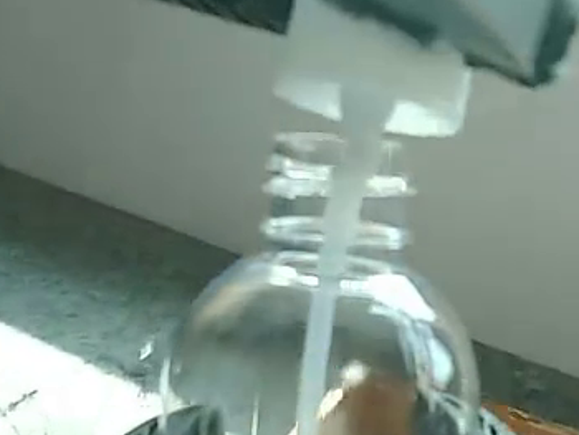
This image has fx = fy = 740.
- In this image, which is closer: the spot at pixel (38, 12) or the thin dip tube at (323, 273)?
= thin dip tube at (323, 273)
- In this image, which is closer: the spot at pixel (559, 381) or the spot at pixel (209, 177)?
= spot at pixel (559, 381)
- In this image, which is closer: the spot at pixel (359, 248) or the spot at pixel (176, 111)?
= spot at pixel (359, 248)
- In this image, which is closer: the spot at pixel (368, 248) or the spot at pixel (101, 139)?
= spot at pixel (368, 248)
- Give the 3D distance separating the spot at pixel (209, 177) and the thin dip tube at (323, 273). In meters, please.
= 0.491
